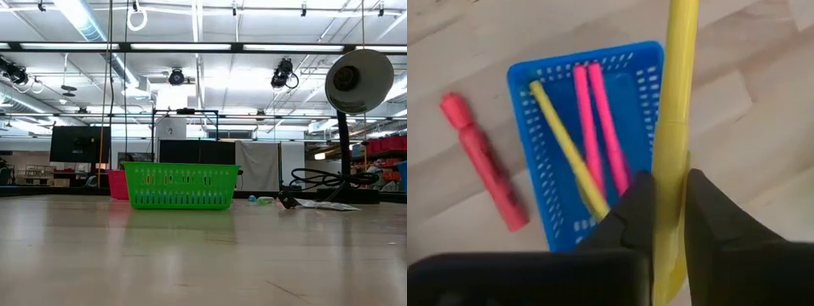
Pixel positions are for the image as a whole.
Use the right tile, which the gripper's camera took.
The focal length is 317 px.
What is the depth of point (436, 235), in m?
0.26
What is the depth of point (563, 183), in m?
0.28
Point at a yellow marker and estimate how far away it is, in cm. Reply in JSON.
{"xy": [675, 110], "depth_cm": 9.6}
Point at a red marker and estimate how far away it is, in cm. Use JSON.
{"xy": [483, 166], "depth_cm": 25.2}
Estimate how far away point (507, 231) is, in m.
0.28
